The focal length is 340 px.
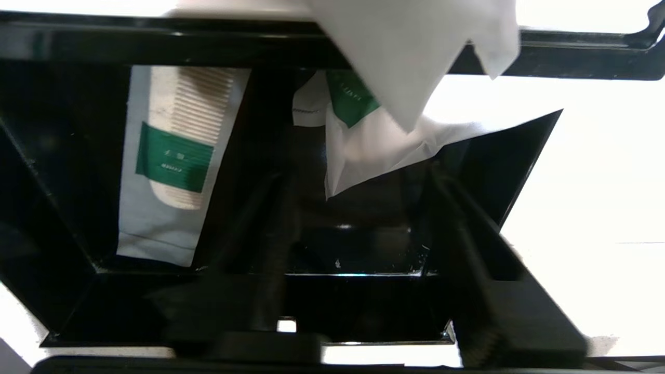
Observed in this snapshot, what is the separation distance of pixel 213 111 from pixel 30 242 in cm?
11.2

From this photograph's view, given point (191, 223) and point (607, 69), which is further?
point (191, 223)

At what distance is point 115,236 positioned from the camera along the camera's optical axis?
180 millimetres

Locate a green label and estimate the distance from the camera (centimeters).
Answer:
(171, 166), 14.5 centimeters

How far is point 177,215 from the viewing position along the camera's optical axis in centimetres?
16.8

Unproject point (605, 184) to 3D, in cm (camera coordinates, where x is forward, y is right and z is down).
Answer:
(20.3, 16.5, -0.5)

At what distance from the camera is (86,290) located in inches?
7.40

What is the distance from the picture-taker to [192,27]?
71 millimetres

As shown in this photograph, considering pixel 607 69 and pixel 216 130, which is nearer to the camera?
pixel 607 69

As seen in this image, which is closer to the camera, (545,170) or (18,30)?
(18,30)

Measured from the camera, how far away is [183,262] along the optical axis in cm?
19.3

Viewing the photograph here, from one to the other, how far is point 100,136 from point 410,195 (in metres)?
0.147

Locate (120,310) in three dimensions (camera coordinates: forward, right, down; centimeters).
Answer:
(18.3, -11.5, 6.4)

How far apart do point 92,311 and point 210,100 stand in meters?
0.140

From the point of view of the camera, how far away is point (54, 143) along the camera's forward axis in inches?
5.80

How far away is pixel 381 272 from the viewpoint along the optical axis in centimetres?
20.8

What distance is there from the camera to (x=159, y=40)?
0.233 ft

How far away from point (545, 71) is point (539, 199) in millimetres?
151
